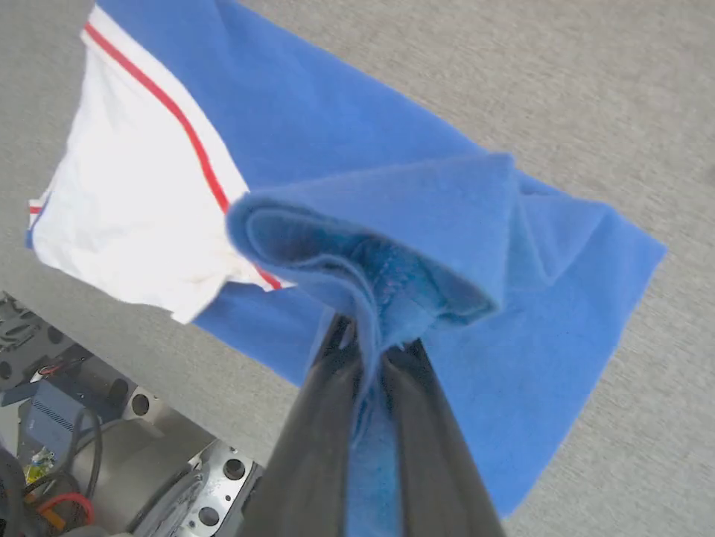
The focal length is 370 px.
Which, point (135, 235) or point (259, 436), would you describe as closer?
point (135, 235)

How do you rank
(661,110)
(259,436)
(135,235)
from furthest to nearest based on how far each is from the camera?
(259,436)
(135,235)
(661,110)

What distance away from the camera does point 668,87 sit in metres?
0.16

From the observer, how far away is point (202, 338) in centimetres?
21.2

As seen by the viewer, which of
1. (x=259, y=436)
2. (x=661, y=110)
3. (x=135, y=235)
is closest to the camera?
(x=661, y=110)

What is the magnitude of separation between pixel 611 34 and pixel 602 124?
42 mm

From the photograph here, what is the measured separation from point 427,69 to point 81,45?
19.7 cm

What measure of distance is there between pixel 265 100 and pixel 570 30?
144 mm

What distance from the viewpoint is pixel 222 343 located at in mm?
208

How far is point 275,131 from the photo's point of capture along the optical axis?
0.568 ft

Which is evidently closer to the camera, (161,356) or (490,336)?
(490,336)

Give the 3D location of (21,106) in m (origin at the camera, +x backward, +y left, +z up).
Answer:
(-0.215, 0.204, 0.099)

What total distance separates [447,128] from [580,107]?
0.197 feet

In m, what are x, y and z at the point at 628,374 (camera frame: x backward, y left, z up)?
(-0.165, -0.124, -0.048)

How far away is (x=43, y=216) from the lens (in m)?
0.20

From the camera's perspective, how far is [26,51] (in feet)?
0.69

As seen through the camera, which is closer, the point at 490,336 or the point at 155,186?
the point at 490,336

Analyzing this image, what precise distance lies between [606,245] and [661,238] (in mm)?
27

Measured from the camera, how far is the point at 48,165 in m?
0.22

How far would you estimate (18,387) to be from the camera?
0.45 meters

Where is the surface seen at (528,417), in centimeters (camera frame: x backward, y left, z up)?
(-16.5, -7.7, -6.7)

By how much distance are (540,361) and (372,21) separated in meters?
0.18

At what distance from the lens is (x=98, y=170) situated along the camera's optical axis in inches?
7.44
